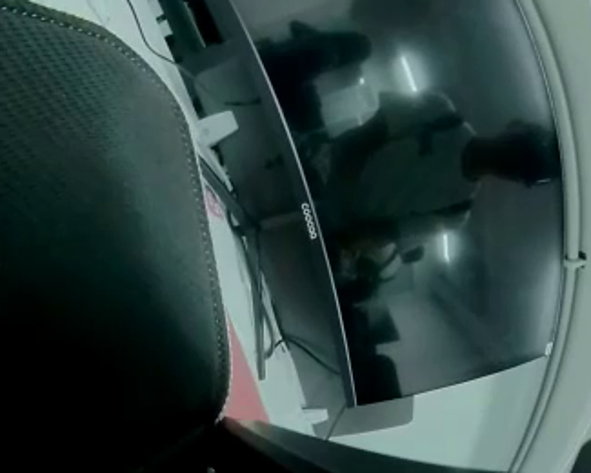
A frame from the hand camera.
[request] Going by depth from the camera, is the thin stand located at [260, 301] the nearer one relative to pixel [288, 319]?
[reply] Yes
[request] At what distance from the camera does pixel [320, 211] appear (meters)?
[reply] 0.343
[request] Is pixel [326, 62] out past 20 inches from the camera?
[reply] No
